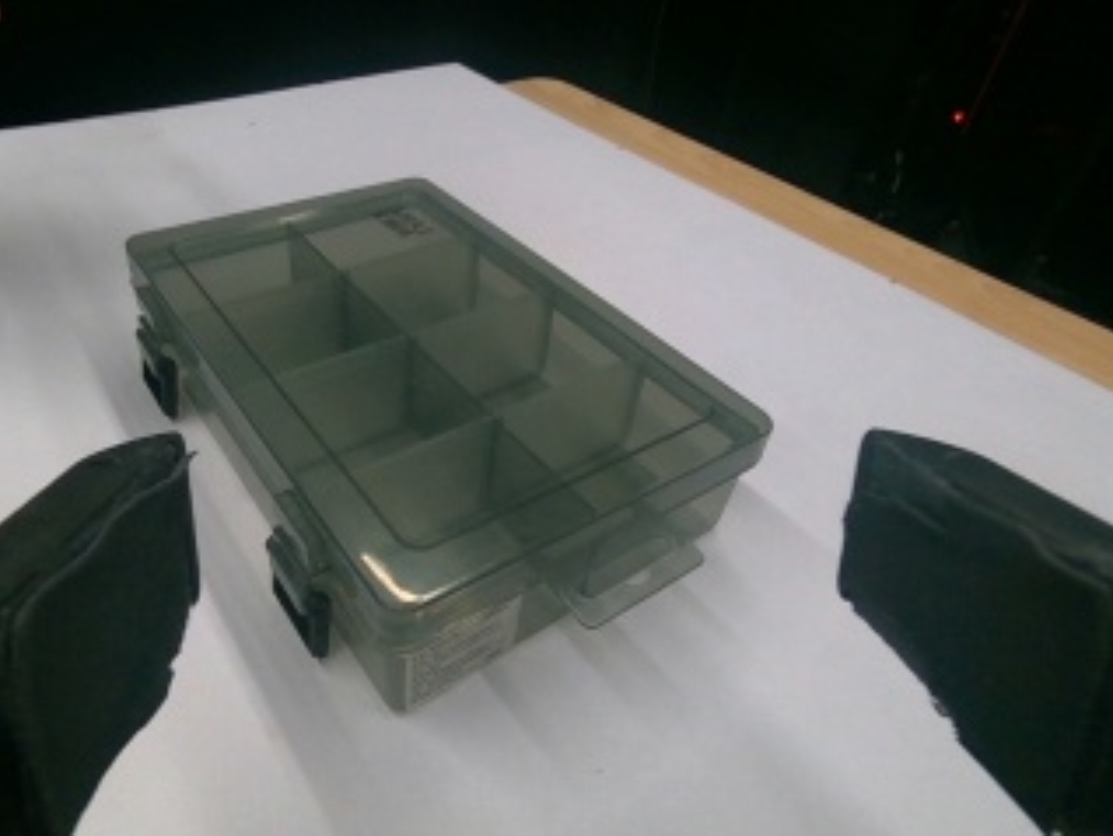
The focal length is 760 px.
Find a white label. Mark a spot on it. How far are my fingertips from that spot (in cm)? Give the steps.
Where the fingertips would meet: pixel (513, 460), depth ≈ 11.2 cm
White label: pixel (477, 634), depth ≈ 19.5 cm
Ahead = object depth − fingertip depth = 19.5 − 11.2 = 8.3 cm
Right of the fingertips ≈ -0.3 cm
Down from the fingertips ≈ 4.9 cm
Distance = √(ahead² + right² + down²) = √(8.3² + (-0.3)² + 4.9²) = 9.6 cm
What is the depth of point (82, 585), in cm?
6.6
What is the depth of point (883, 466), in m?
0.087
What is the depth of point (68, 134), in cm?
48.0
